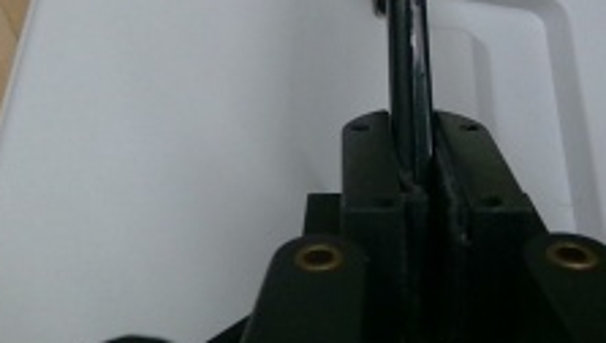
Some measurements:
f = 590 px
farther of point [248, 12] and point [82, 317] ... Point [248, 12]
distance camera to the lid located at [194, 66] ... 159 mm
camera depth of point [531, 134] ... 169 mm
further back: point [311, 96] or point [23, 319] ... Point [311, 96]
